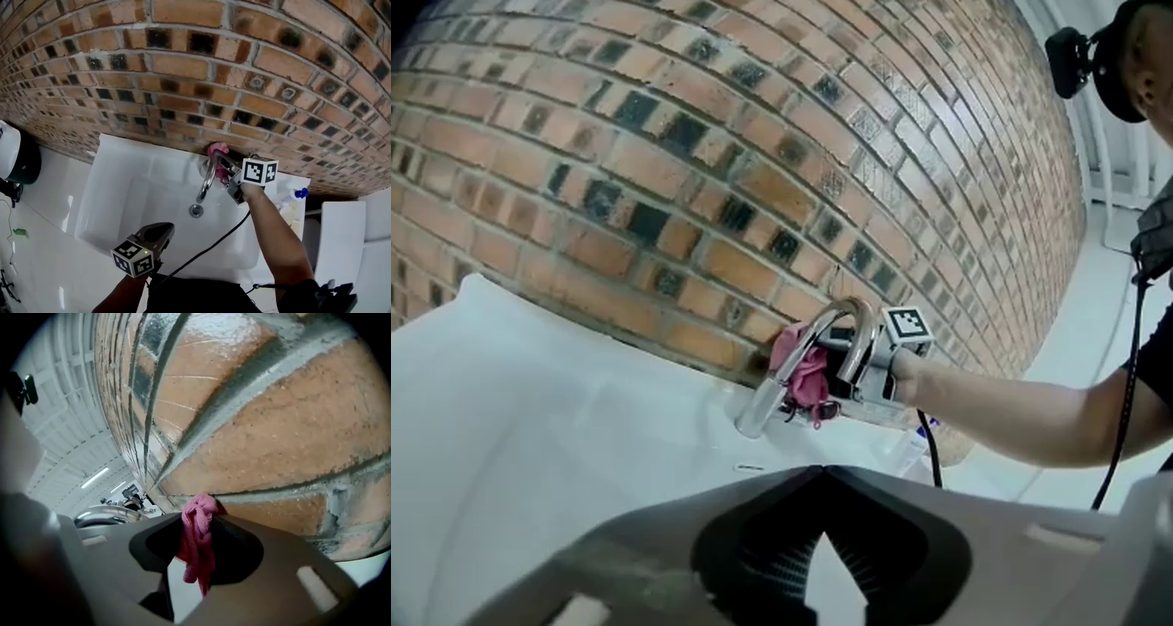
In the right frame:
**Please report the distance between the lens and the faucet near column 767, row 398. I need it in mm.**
321 mm.

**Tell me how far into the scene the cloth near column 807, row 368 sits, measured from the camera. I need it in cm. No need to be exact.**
33 cm.

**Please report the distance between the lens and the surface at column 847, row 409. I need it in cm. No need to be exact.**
48 cm.

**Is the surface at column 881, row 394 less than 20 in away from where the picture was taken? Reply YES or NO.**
YES.

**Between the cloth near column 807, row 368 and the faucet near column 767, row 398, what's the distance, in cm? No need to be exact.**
8 cm.

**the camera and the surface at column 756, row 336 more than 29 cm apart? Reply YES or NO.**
YES.

